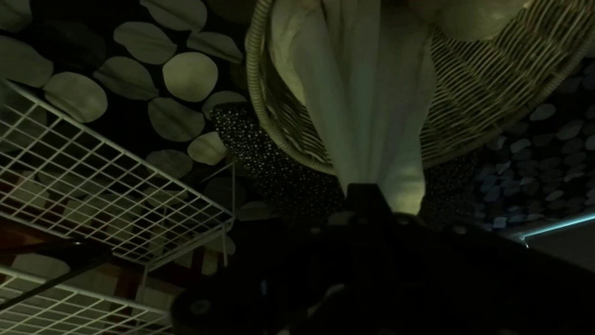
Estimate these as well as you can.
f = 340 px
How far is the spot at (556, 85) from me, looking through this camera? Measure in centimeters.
30.5 cm

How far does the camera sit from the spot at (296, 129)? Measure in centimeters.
32.6 cm

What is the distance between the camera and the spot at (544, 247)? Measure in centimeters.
108.8 cm

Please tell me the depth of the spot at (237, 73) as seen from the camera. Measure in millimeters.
543 mm

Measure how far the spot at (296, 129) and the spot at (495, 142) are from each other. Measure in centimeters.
58.2 cm

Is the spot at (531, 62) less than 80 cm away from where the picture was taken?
Yes

